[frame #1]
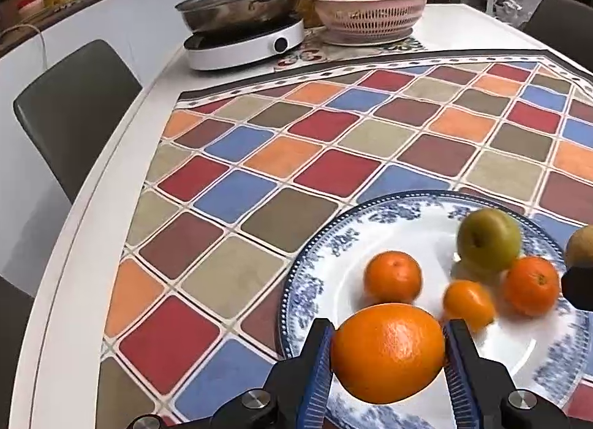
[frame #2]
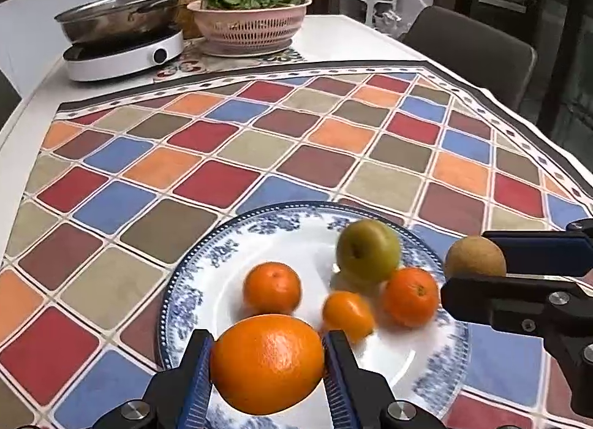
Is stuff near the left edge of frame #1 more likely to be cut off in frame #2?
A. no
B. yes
B.
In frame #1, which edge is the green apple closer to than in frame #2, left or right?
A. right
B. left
A.
